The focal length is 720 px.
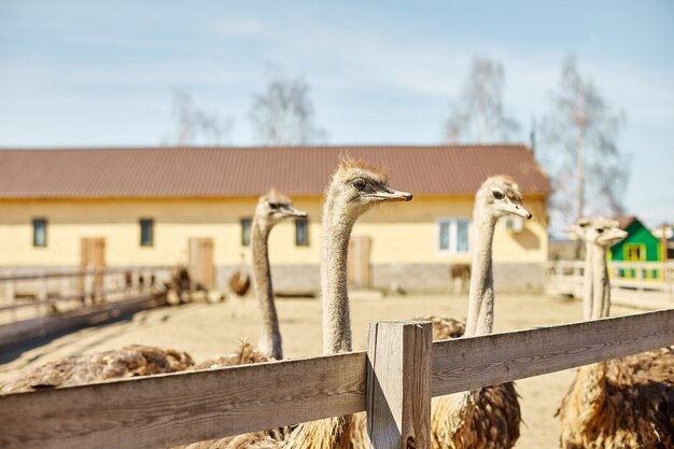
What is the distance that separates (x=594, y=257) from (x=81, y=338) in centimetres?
952

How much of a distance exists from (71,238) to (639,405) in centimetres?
2209

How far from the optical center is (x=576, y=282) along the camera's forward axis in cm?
2052

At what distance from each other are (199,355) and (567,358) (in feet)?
25.3

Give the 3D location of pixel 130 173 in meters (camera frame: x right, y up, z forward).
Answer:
(-7.21, 1.77, 25.25)

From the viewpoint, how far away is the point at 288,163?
86.5 feet

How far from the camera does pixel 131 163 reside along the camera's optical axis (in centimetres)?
2608

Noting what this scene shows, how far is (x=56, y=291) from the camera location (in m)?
23.0

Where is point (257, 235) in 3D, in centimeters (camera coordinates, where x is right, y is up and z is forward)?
(-67, -9, 614)

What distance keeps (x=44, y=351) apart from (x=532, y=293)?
16.5m

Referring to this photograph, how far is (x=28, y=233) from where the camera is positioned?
2383 cm

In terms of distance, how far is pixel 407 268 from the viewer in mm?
23609

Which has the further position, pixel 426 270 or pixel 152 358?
pixel 426 270

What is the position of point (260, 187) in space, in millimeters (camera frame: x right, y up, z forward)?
(-2572, 1223, 24141)

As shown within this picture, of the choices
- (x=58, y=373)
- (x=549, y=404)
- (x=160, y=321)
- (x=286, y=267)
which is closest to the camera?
(x=58, y=373)

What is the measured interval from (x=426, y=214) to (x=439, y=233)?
29.2 inches

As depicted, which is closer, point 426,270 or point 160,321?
point 160,321

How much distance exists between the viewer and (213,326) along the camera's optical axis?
1424 centimetres

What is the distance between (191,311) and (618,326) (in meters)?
15.6

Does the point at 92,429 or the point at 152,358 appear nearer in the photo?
the point at 92,429

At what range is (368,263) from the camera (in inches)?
928

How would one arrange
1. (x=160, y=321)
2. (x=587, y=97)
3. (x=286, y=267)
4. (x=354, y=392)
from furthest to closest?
(x=587, y=97) > (x=286, y=267) > (x=160, y=321) > (x=354, y=392)

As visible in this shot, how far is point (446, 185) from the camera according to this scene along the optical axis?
24312 mm
